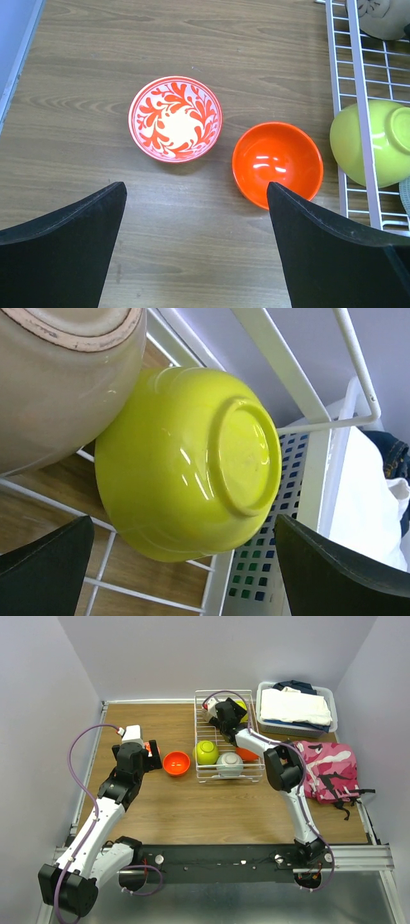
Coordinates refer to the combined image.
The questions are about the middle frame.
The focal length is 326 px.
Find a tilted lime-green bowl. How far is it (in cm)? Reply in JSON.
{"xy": [192, 461], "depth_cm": 13.9}
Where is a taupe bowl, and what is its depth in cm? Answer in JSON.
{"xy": [27, 370], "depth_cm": 8.6}
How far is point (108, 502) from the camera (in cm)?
15.3
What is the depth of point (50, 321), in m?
0.082
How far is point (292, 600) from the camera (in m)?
0.121
